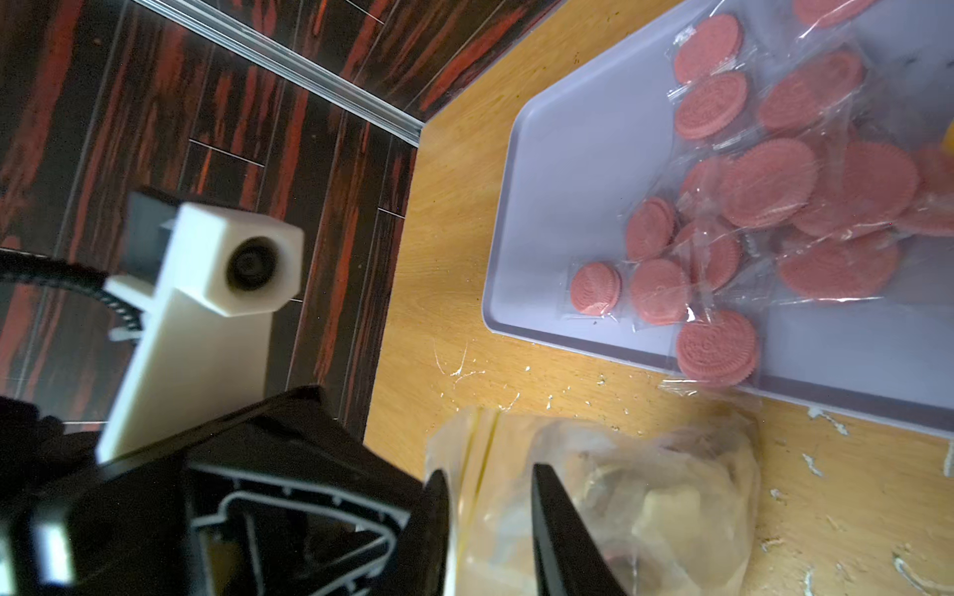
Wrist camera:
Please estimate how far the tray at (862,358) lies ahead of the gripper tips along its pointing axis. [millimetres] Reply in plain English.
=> Along where the gripper points, the separation between its tips and the tray at (862,358) is 72 millimetres.
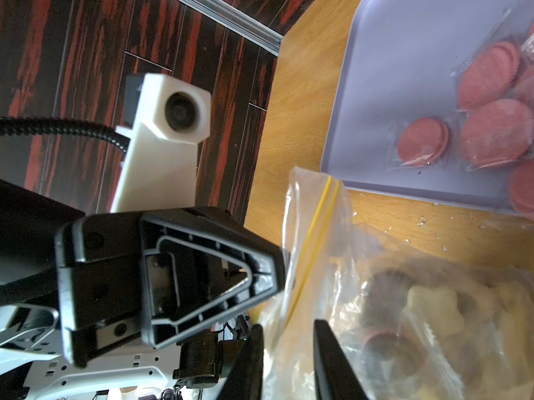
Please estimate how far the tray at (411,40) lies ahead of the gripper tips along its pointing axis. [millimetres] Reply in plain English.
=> Along where the gripper points, the separation between its tips and the tray at (411,40) is 251 millimetres.
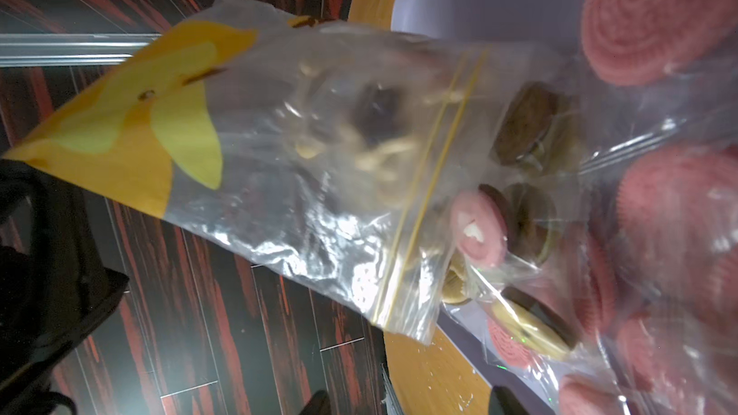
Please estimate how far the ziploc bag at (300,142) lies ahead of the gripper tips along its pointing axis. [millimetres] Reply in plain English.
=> Along where the gripper points, the separation between its tips and the ziploc bag at (300,142) is 43 millimetres.
